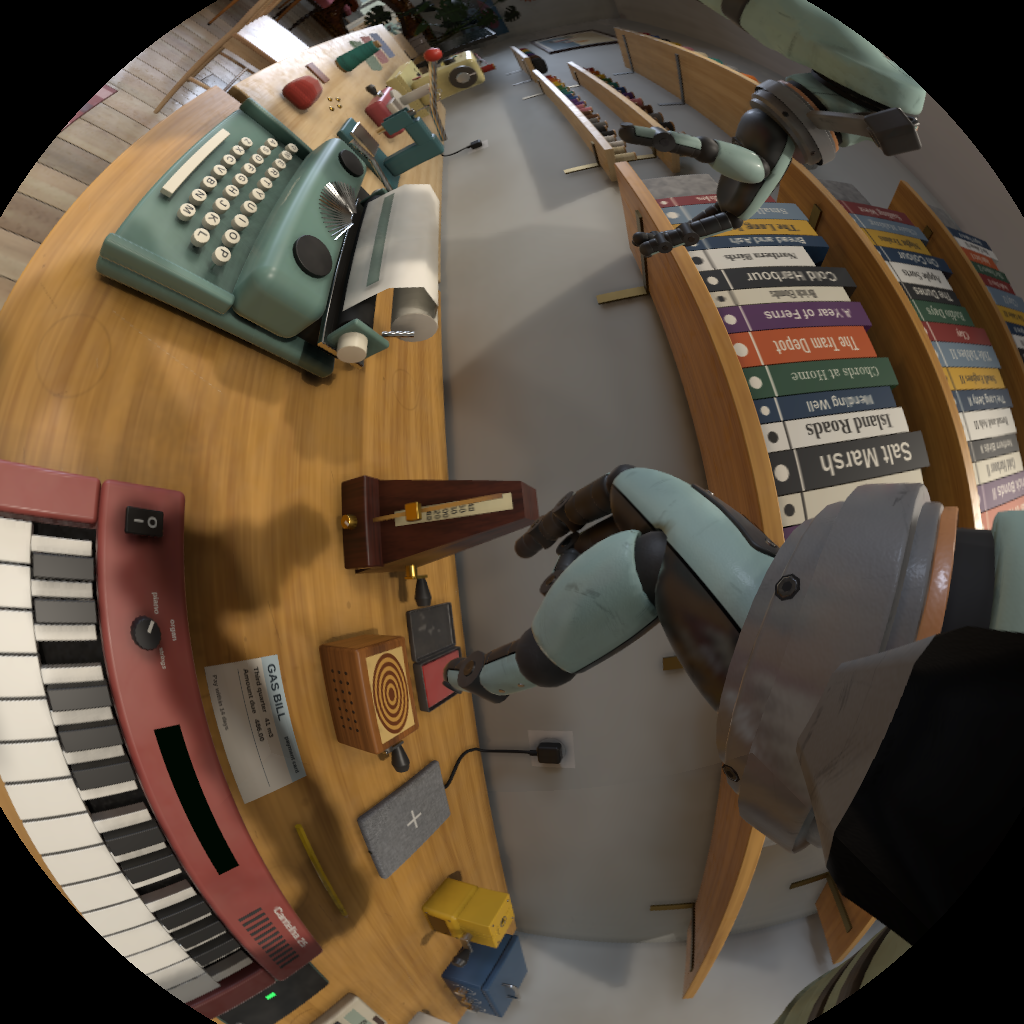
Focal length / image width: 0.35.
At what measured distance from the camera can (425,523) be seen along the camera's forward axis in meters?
0.36

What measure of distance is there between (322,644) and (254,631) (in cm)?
7.8

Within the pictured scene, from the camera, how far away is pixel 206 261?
17.2cm

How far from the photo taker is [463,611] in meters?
0.60

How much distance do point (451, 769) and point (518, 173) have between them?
4.552ft

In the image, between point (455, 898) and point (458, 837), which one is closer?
point (455, 898)

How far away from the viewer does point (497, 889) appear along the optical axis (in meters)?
0.45

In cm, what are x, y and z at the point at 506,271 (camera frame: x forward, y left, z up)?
(64.6, 1.2, 51.8)

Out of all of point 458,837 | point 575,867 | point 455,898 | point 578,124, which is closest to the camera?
point 455,898

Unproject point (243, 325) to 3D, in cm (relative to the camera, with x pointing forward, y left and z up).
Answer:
(22.5, 24.2, 16.8)

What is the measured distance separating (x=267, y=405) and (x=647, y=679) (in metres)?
0.61

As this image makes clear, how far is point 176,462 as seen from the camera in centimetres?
18.9

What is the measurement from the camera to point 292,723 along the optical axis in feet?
0.80

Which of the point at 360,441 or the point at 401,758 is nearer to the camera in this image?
the point at 401,758

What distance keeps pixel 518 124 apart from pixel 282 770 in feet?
5.67

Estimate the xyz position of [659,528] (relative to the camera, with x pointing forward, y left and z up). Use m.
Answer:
(0.080, -0.035, -0.004)

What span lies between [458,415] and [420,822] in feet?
2.19

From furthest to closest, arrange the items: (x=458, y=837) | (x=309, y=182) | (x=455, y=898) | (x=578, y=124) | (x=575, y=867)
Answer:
(x=578, y=124) → (x=575, y=867) → (x=458, y=837) → (x=455, y=898) → (x=309, y=182)

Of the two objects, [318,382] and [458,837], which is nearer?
[318,382]

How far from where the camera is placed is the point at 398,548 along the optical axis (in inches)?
14.33

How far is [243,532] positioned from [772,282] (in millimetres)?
612

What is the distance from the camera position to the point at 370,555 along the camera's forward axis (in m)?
0.35

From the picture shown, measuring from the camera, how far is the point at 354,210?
0.895 feet
